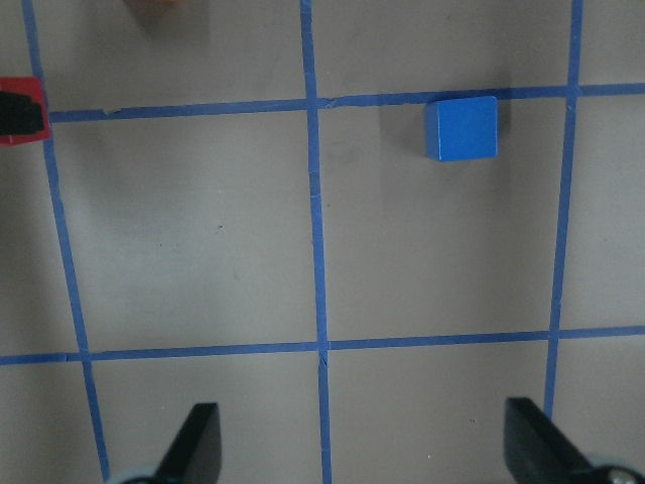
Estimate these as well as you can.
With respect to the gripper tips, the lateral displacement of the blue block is 9.9 cm to the right.
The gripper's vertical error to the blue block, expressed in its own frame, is 12.8 cm up.
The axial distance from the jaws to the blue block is 24.1 cm.
